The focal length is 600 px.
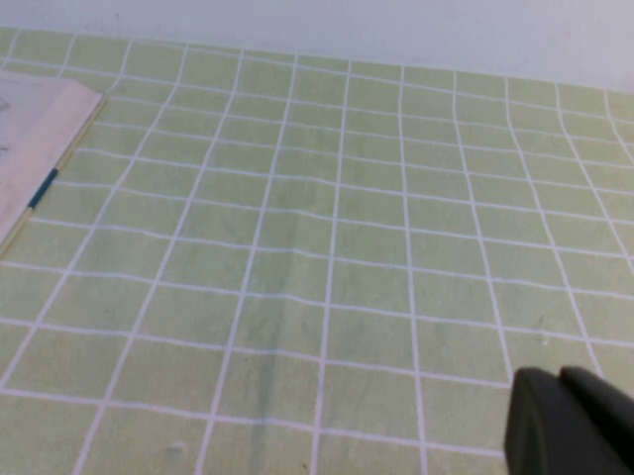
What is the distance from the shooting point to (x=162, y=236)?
1.181ft

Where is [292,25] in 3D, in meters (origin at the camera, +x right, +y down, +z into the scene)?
(-0.020, -0.203, 0.542)

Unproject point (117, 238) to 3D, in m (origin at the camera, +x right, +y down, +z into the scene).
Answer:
(-0.116, -0.007, 0.354)

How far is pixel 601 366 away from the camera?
12.51 inches

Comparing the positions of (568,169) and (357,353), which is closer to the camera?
(357,353)

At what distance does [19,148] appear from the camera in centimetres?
38.8

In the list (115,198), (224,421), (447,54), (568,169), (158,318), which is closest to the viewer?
(224,421)

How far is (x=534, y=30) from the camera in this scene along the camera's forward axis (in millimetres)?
535

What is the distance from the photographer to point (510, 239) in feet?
1.29

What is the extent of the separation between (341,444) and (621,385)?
0.501ft

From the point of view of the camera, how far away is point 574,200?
1.434ft

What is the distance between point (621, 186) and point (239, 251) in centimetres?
29.8

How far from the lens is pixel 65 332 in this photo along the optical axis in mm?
298

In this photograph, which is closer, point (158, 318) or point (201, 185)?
point (158, 318)

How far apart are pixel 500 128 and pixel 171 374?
35.5 cm

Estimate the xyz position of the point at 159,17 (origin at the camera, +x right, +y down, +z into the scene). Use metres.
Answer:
(-0.139, -0.210, 0.545)

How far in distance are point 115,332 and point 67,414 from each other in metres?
0.05

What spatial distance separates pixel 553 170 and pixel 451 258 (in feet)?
0.50

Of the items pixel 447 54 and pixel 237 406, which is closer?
pixel 237 406

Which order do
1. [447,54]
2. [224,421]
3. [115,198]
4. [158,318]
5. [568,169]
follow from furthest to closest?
[447,54] > [568,169] > [115,198] > [158,318] > [224,421]

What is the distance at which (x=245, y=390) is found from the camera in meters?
0.28

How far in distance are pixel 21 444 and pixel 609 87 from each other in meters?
0.56

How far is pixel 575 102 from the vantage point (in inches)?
21.52
